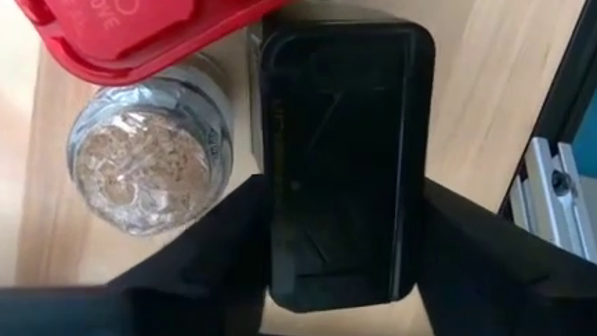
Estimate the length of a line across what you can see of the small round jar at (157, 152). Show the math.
Physical span ≈ 3.7 cm
Endpoints: (72, 180), (230, 130)
Span in pixels = √((230 - 72)² + (180 - 130)²) = 166 px
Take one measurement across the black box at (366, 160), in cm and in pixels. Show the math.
Physical span ≈ 3.1 cm
Endpoints: (262, 153), (425, 165)
Span in pixels = √((425 - 262)² + (165 - 153)²) = 163 px
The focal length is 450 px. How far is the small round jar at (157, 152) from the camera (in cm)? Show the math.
Distance = focal length × physical span / span in pixels = 450 × 3.7 / 166 = 10.0 cm
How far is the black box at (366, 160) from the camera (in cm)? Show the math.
Distance = focal length × physical span / span in pixels = 450 × 3.1 / 163 = 8.6 cm
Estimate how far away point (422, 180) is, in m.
0.087
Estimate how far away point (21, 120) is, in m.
0.147
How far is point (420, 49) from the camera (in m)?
0.080
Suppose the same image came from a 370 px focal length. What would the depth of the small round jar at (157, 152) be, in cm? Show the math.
Distance = focal length × physical span / span in pixels = 370 × 3.7 / 166 = 8.2 cm
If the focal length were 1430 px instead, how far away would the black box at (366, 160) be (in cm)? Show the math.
Distance = focal length × physical span / span in pixels = 1430 × 3.1 / 163 = 27.2 cm
